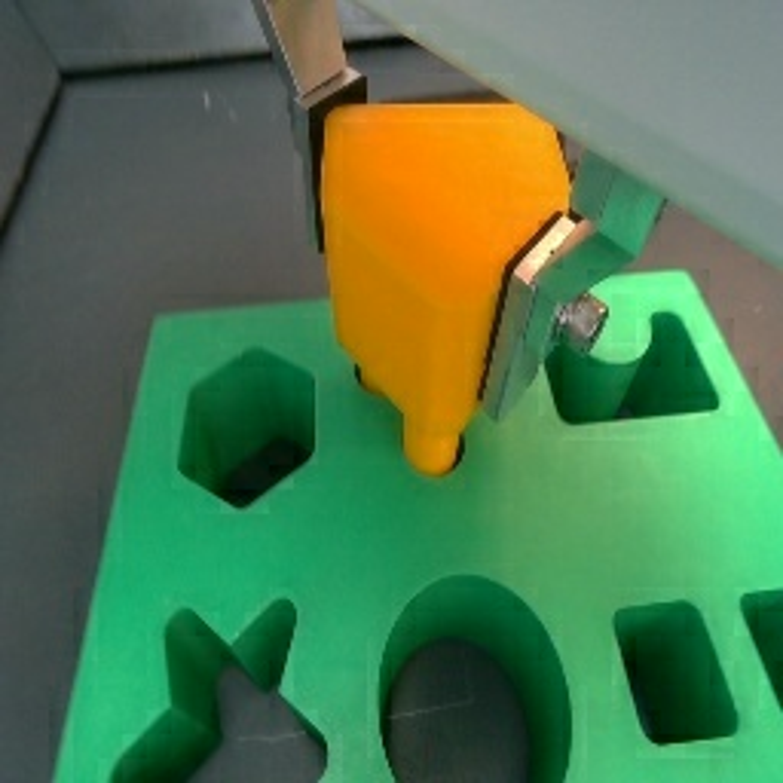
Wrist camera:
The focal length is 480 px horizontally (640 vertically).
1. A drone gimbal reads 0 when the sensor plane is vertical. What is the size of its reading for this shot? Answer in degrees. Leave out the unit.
53
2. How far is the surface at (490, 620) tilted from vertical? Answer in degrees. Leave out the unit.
5
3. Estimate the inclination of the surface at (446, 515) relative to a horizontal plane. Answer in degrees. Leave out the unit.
1
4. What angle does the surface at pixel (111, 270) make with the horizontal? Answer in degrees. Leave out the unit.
0
